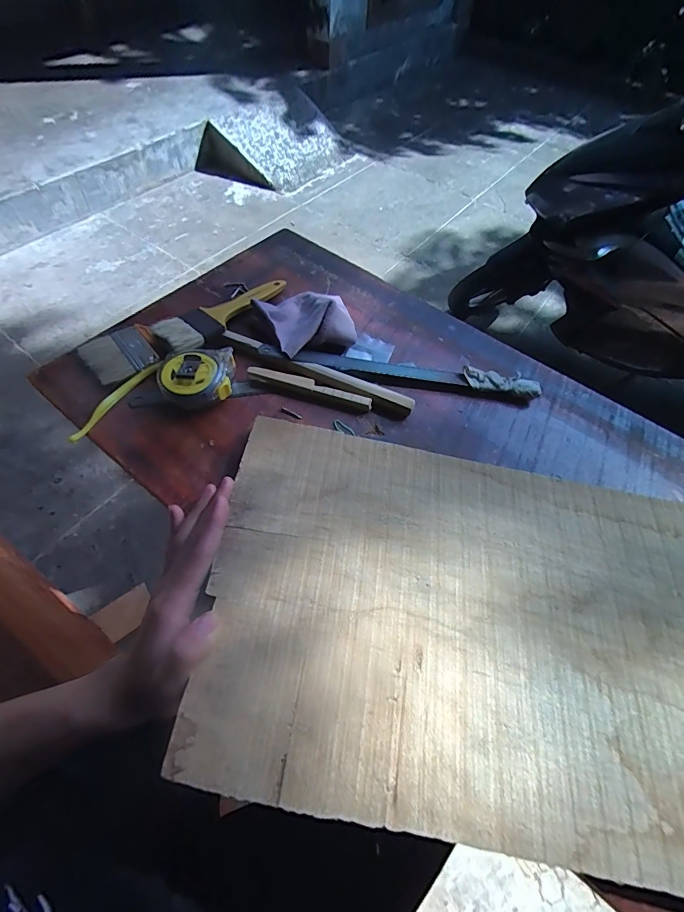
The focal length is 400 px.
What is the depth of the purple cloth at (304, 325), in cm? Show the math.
Opposite edges: (259, 330), (352, 319)
Physical size: about 10.9 cm
Apparent size = sqrt((352 - 259)^2 + (330 - 319)^2) = 94 px
Distance from the camera = focal length * physical size / apparent size = 400 * 10.9 / 94 = 46.4 cm
